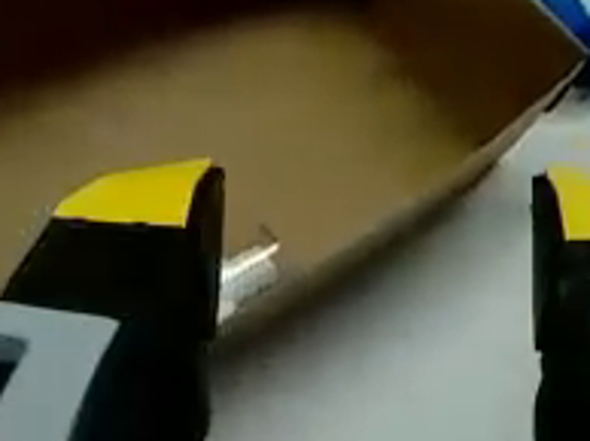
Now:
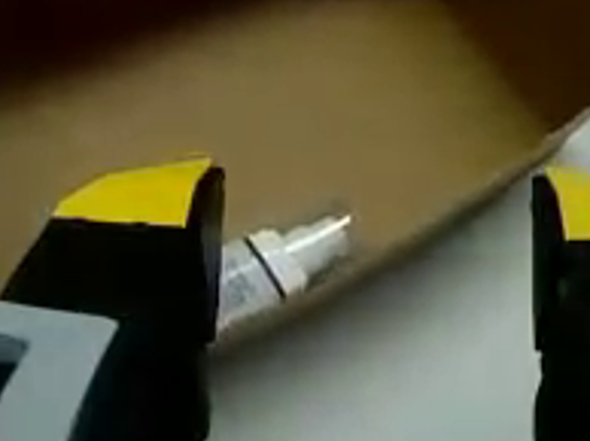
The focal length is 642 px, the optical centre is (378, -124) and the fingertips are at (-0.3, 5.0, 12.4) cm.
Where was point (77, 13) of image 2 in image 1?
[3, 45]
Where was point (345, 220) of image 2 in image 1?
[272, 248]
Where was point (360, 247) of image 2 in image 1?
[288, 275]
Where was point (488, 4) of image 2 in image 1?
[409, 26]
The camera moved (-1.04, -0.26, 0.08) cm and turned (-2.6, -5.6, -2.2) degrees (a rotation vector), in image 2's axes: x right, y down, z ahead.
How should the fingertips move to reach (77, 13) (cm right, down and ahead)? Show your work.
Same point in image 1: (3, 45)
Lens distortion: too large to triangulate
Depth by eye ≈ 24.7 cm
Right of the camera ≈ -12.8 cm
Down from the camera ≈ 5.8 cm
From the fingertips = (right, down, depth) - fingertips = (-12.8, 5.8, 24.7) - (-0.3, 5.0, 12.4) = (-12.5, 0.8, 12.3) cm
Between the fingers? no
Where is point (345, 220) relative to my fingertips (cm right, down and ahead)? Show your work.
Same point in image 1: (272, 248)
Lens distortion: too large to triangulate
Depth by eye ≈ 21.7 cm
Right of the camera ≈ -1.3 cm
Down from the camera ≈ 12.9 cm
From the fingertips = (right, down, depth) - fingertips = (-1.3, 12.9, 21.7) - (-0.3, 5.0, 12.4) = (-1.0, 7.9, 9.3) cm
Between the fingers? no
